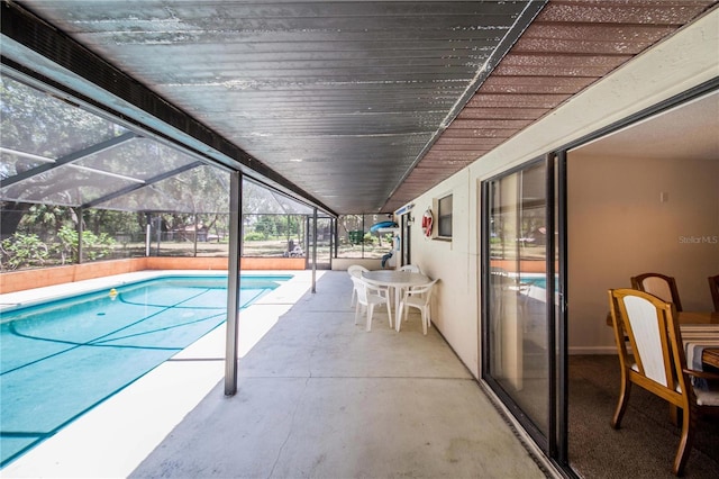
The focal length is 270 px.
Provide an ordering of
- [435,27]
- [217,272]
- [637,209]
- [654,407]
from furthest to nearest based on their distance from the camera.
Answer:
[217,272], [637,209], [654,407], [435,27]

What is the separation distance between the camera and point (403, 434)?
1.99 metres

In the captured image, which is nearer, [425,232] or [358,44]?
[358,44]

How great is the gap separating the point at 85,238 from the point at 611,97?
1260 cm

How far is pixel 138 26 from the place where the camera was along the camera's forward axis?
3.04ft

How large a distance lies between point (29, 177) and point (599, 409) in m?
10.2

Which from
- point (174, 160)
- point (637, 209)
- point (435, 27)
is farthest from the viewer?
point (174, 160)

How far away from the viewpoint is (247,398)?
2451 mm

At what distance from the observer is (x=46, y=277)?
7.36 meters

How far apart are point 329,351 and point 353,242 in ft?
26.8

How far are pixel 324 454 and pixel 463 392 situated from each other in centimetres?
141

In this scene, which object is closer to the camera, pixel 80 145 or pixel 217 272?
pixel 80 145

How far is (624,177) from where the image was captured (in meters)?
3.25

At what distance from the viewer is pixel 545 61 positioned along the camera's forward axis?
1.13 metres

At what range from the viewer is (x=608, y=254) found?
10.7ft

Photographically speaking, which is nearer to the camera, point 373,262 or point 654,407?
point 654,407

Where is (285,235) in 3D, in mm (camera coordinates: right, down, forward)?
(-3259, -174, 11992)

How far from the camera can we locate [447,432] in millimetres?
2023

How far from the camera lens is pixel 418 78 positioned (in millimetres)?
1250

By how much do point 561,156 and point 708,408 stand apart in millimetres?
1854

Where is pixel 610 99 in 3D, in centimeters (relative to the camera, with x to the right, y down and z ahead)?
(121, -68, 131)

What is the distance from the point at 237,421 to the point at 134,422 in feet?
2.63

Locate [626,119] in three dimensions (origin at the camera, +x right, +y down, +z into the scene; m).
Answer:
(1.26, -0.56, 1.28)
